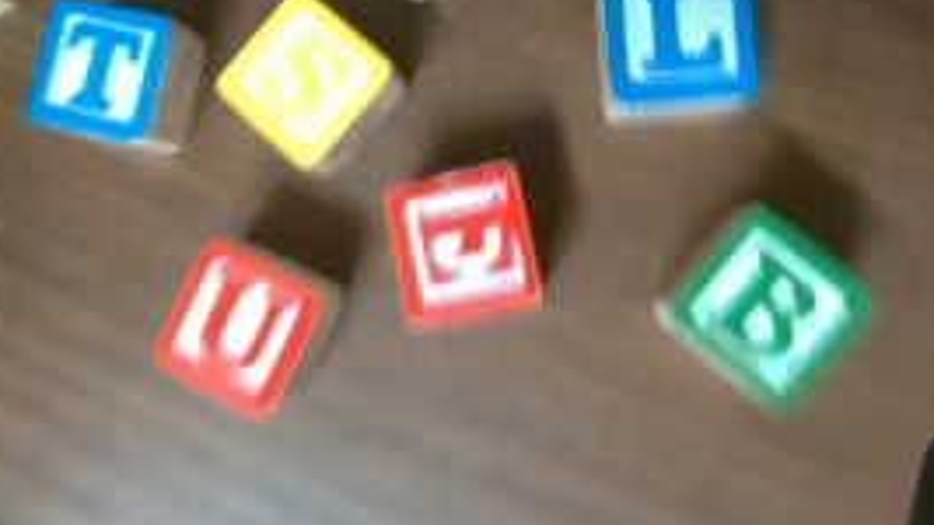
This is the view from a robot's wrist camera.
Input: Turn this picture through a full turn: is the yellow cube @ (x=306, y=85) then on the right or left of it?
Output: left
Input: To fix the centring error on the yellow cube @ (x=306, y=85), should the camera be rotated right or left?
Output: left
